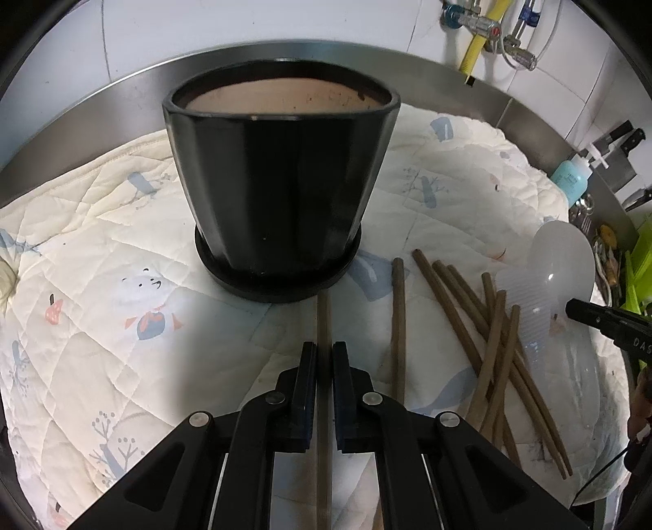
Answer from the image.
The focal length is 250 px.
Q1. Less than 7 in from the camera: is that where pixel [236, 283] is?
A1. Yes.

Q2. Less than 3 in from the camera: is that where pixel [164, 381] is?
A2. No.

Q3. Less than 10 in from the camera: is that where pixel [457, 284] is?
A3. Yes.

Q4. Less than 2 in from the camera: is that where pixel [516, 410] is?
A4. No.

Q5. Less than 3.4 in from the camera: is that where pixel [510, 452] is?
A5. No.

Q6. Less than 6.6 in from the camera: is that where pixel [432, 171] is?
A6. No.

